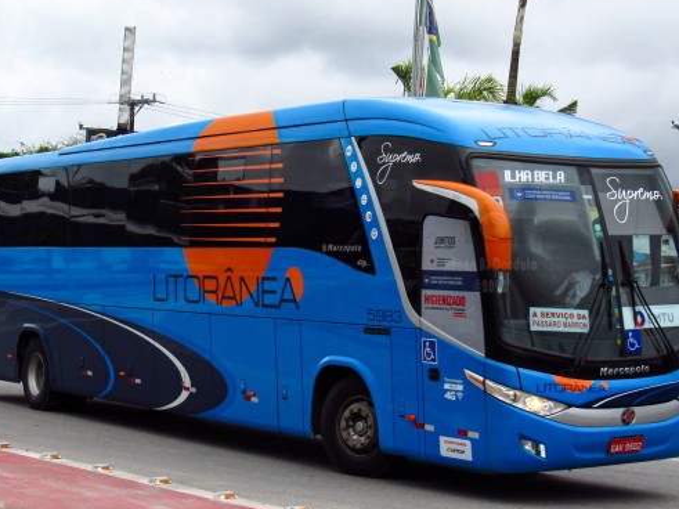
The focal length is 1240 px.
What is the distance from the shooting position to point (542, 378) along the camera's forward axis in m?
11.1

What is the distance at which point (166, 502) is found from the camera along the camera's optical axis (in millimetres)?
10363

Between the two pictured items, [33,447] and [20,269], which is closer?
[33,447]

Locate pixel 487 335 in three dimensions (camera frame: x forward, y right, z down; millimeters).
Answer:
(11288, 1347, 736)

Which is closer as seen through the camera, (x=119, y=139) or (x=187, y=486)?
(x=187, y=486)

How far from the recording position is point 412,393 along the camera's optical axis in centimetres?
1208

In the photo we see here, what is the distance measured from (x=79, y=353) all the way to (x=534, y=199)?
892cm

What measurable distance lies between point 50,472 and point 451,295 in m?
4.21

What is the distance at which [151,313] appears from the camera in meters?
16.3

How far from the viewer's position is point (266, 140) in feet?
47.1

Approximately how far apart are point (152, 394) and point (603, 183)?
7252 mm

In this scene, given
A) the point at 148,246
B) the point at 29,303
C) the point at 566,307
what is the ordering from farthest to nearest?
the point at 29,303
the point at 148,246
the point at 566,307

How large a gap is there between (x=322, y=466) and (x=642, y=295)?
4250mm

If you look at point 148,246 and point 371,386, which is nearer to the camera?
point 371,386

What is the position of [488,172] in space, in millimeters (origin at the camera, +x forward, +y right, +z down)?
(11585, 1394, -768)

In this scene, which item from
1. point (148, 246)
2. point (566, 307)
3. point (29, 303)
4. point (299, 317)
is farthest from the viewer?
point (29, 303)

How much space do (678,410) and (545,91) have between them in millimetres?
17494

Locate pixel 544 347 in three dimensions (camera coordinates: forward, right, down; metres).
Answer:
(11.20, 1.85, 0.84)

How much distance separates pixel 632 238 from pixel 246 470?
4.82 metres

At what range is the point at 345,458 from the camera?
13.0 meters

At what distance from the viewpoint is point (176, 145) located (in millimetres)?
15970

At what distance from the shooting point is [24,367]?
19752mm

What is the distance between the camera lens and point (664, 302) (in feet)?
39.1
